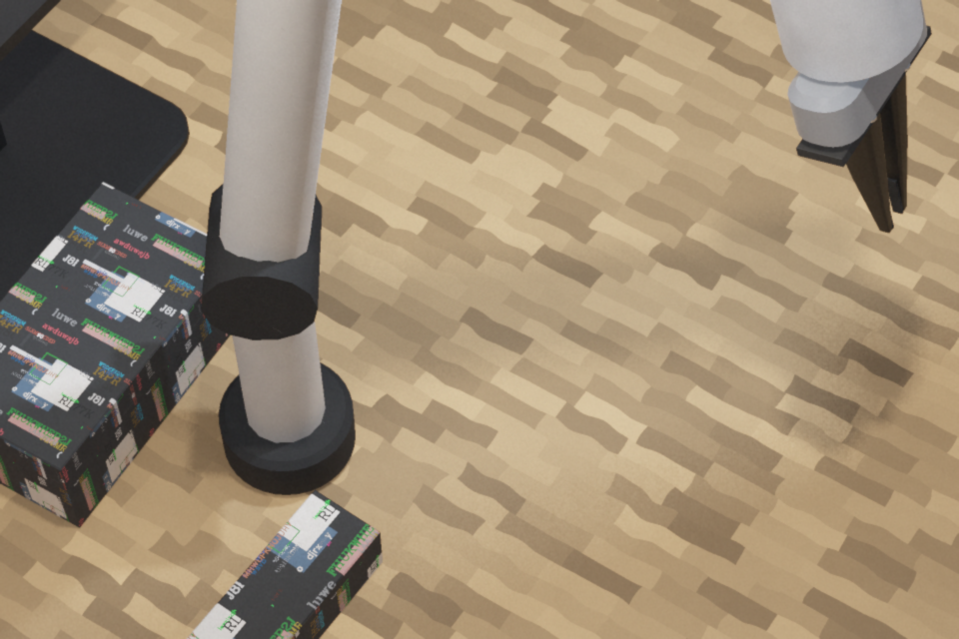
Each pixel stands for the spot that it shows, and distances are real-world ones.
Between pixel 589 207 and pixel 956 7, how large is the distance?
293 mm

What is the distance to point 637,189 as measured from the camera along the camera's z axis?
1.313 metres

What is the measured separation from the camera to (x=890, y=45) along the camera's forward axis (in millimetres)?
920

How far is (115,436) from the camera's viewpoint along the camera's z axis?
3.847 ft

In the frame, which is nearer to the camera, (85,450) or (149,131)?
(85,450)

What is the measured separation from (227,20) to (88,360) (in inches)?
12.40

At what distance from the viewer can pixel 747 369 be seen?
4.071 feet

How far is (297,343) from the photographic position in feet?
3.606

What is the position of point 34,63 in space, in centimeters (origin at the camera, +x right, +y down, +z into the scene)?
(-28.3, -16.3, 135.7)

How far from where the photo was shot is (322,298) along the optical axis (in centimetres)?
126.9

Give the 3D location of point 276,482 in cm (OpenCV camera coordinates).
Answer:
(-11.2, 9.0, 118.0)

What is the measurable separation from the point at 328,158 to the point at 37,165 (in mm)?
178

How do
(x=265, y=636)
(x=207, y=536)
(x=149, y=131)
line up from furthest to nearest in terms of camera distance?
(x=149, y=131) → (x=207, y=536) → (x=265, y=636)

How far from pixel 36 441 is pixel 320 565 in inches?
6.51

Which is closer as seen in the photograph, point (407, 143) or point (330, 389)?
point (330, 389)

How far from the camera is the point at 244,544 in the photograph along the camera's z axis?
3.867 ft

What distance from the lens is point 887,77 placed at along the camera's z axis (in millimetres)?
954

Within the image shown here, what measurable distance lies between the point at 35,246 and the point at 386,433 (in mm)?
246

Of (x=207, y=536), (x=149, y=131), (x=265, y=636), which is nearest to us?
(x=265, y=636)

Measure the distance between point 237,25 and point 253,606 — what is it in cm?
34.4

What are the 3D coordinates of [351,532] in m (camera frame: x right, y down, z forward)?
(-0.069, 0.114, 1.141)

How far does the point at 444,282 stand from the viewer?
4.184 ft

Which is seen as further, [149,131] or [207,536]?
[149,131]
